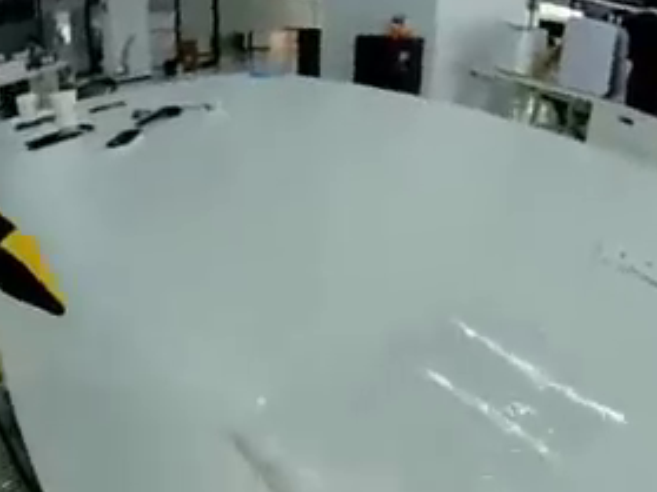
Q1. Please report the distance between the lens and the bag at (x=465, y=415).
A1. 295 mm

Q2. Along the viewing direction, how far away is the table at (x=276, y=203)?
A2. 603 mm

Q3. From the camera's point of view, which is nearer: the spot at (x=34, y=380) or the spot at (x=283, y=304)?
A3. The spot at (x=34, y=380)

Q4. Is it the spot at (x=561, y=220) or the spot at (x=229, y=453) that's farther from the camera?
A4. The spot at (x=561, y=220)

